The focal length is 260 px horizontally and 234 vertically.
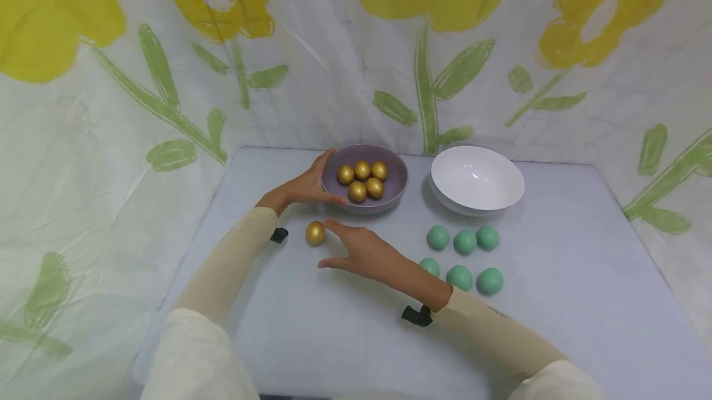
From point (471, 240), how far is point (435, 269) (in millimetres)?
114

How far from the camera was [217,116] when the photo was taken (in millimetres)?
623

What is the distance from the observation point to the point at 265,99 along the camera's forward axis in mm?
583

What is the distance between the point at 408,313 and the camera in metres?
0.447

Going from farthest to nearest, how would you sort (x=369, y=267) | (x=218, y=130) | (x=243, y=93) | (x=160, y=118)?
(x=218, y=130) > (x=243, y=93) > (x=160, y=118) > (x=369, y=267)

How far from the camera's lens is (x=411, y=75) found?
0.515m

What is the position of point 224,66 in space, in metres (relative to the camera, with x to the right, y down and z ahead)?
(-0.262, -0.286, 0.508)

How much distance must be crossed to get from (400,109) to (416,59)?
0.406 feet

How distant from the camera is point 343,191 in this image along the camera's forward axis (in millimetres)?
642

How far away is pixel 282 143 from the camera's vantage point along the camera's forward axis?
0.713 metres

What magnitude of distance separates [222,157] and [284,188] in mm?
275

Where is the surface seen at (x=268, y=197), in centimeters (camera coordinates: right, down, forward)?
(-17.7, -0.6, 50.9)

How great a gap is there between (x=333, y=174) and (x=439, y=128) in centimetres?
28.5

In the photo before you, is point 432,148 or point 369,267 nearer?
point 369,267

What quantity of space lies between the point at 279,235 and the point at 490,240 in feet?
1.474

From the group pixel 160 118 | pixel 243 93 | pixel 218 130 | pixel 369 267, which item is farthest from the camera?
pixel 218 130

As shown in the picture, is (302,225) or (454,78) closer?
(454,78)

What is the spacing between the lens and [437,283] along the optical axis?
1.306 ft

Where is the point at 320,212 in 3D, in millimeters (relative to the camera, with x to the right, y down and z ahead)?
(-94, 31, 623)

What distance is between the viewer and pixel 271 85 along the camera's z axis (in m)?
0.551

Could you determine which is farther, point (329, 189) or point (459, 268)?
point (329, 189)

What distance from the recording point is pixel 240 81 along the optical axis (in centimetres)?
53.6

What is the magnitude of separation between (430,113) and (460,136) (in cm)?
11.3
